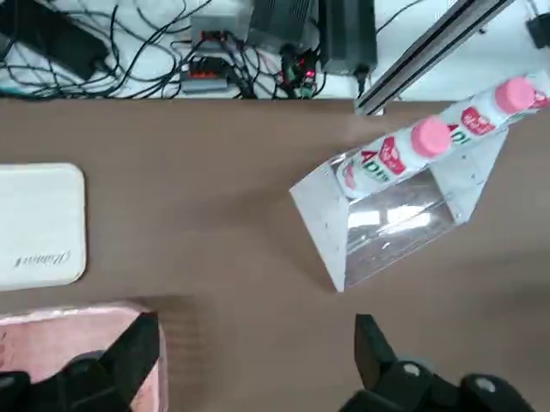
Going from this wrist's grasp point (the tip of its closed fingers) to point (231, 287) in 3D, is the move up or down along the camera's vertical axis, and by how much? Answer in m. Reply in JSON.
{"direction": "down", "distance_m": 0.102}

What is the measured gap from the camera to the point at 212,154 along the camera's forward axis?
0.687 metres

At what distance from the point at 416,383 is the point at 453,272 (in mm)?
778

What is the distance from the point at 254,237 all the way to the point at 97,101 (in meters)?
0.411

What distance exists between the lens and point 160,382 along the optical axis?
0.447m

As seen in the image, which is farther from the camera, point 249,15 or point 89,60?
point 249,15

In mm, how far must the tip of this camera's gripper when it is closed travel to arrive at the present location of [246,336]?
534

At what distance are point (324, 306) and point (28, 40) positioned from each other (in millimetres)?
767

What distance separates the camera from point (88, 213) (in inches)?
24.46

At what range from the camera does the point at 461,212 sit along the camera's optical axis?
765 mm

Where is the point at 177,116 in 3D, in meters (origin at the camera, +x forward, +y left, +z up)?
(0.683, 0.204, 0.194)

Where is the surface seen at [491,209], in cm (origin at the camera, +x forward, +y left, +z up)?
(81.4, -53.0, 0.2)

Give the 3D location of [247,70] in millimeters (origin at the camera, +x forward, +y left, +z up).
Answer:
(733, 63, 309)

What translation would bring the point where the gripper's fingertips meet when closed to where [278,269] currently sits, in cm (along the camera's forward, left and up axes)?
(52.6, -1.1, -6.9)

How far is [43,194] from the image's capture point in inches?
23.81

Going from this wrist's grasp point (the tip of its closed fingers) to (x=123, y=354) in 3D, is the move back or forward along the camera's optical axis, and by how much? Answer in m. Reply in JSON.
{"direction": "back", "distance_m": 0.047}

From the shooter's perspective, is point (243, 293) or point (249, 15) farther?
point (249, 15)

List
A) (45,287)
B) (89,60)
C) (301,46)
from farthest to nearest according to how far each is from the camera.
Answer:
1. (301,46)
2. (89,60)
3. (45,287)

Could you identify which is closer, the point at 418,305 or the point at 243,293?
the point at 243,293

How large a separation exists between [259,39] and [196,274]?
1.683ft

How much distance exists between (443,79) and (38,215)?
3.156 ft

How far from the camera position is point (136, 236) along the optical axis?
0.634m

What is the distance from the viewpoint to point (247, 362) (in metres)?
0.644

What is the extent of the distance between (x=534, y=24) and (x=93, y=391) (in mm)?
1271

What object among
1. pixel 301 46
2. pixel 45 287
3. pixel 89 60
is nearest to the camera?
pixel 45 287

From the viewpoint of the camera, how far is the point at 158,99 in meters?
0.680

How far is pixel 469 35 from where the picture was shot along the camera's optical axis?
49.0cm
